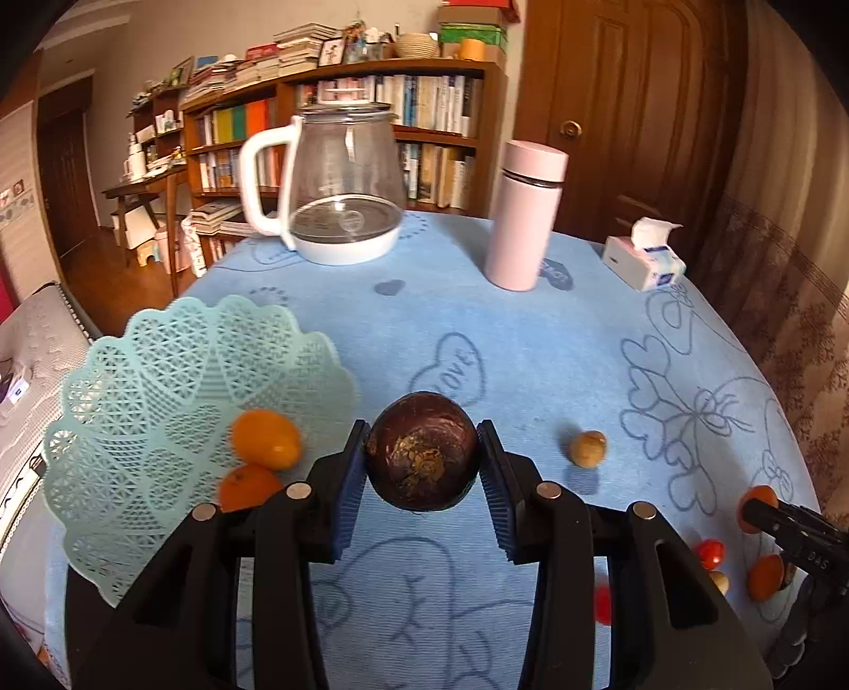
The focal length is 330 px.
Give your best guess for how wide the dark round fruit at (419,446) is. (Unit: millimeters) Close to 36 millimeters.
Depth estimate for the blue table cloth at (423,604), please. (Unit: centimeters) 13.0 centimeters or so.
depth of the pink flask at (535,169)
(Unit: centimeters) Approximately 25.9 centimeters.
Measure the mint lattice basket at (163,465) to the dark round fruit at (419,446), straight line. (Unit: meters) approx 0.186 meters
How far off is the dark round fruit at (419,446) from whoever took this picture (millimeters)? Roughly 100 millimeters.
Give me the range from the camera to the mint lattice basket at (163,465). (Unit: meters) Approximately 0.156 meters.
